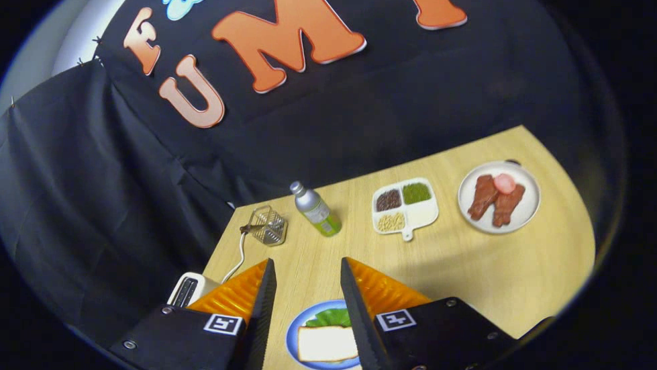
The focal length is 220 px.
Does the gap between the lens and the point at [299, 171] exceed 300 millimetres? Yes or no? Yes
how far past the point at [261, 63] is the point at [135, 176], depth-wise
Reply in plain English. About 286 millimetres further away.
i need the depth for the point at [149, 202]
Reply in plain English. Looks like 807 millimetres.
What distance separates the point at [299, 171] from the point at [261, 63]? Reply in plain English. It comes to 444 millimetres.
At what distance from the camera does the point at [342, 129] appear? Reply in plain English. 614 millimetres.
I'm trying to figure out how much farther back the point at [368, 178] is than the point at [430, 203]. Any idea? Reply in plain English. 209 millimetres.
